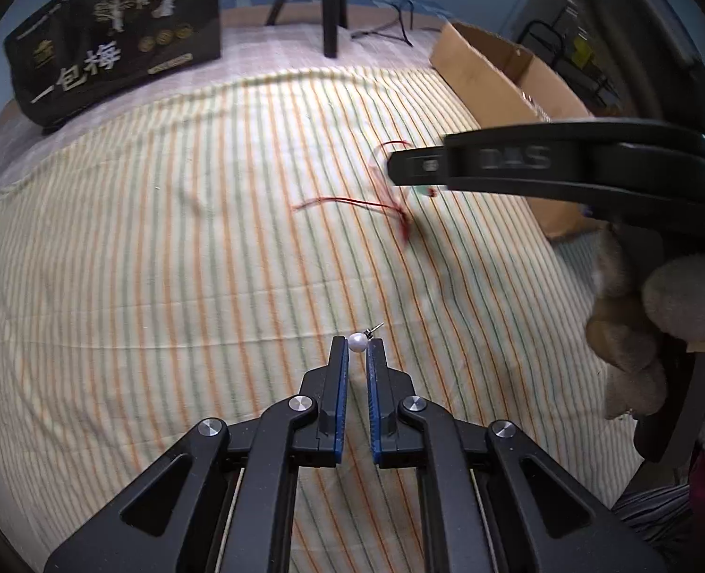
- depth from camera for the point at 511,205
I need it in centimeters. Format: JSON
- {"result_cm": 19.7}
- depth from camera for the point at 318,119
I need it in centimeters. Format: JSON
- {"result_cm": 18.7}
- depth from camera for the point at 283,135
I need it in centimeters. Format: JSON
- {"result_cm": 17.6}
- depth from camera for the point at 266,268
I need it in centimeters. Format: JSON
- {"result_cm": 14.4}
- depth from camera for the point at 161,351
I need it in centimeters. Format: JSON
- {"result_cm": 11.9}
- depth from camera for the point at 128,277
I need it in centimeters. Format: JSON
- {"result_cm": 12.6}
